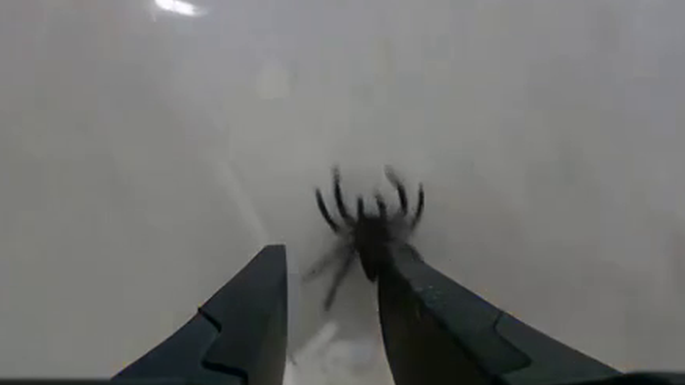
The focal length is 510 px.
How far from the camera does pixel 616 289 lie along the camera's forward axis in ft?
0.363

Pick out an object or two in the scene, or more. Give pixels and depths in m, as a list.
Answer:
- black spider (365,230): 0.121 m

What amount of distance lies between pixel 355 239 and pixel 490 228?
3.0cm

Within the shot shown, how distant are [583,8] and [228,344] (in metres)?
0.102

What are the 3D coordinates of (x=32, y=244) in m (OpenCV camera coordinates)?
(-0.093, 0.016, 0.144)

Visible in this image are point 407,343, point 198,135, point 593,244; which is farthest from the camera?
point 198,135

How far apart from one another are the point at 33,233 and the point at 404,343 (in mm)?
117

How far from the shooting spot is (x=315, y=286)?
12.5cm

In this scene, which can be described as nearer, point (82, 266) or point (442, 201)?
point (442, 201)

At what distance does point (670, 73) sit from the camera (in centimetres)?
11.0

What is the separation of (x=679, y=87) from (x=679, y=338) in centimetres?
5.1

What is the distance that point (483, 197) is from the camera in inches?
4.61

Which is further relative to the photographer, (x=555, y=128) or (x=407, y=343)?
(x=555, y=128)

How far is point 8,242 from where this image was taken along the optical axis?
14.6 centimetres

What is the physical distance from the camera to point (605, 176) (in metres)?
0.112

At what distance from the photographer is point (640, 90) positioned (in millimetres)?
111

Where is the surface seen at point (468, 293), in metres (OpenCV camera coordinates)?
(0.020, 0.016, 0.085)

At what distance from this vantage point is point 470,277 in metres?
0.117
